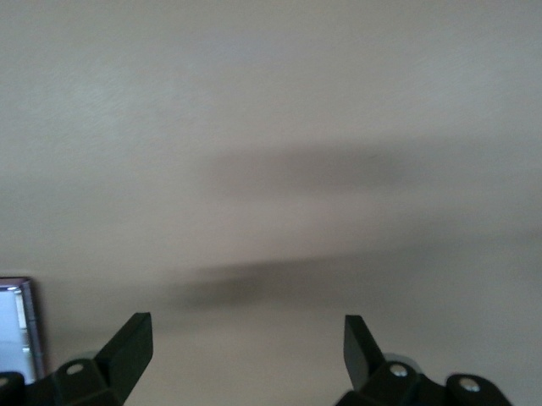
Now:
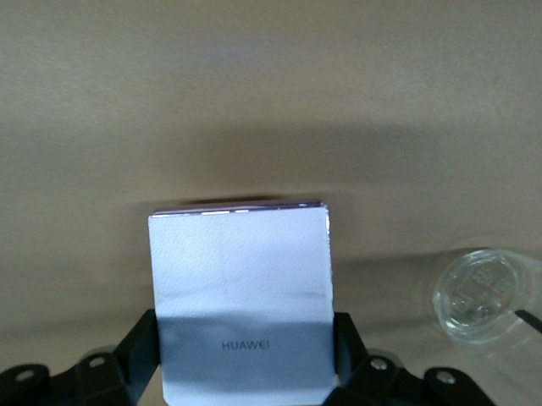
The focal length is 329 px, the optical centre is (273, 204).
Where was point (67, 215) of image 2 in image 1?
[430, 130]
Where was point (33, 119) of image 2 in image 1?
[416, 55]
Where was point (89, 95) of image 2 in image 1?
[458, 32]
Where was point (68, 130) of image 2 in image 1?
[439, 62]
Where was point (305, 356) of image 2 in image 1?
out of view
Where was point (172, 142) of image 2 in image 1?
[514, 65]
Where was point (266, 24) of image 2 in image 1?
out of view
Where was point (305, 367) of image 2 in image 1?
out of view
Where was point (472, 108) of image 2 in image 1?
out of view
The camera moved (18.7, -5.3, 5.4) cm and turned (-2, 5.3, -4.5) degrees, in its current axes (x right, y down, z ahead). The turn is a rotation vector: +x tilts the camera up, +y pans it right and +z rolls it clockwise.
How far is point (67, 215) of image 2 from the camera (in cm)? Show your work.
Match in image 1: (430, 130)
Lens distortion: small
With the camera's turn undone = (430, 130) rotated by (2, -5.3, 4.5) degrees = (401, 132)
Parallax in x = 401 - 67 = 334 px
Pixels from centre = 401 - 273 = 128 px
Depth = (focal length · move right - pixels from centre · move ahead) / parallax = (329 · 18.7 - 128 · 5.4) / 334 = (6152.3 - 691.2) / 334 = 5461.1 / 334 = 16.4 cm
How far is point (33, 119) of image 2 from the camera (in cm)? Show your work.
Match in image 1: (416, 55)
Lens distortion: small
With the camera's turn undone = (416, 55) rotated by (2, -5.3, 4.5) degrees = (394, 57)
Parallax in x = 394 - 33 = 361 px
Pixels from centre = 394 - 273 = 121 px
Depth = (focal length · move right - pixels from centre · move ahead) / parallax = (329 · 18.7 - 121 · 5.4) / 361 = (6152.3 - 653.4) / 361 = 5498.9 / 361 = 15.2 cm
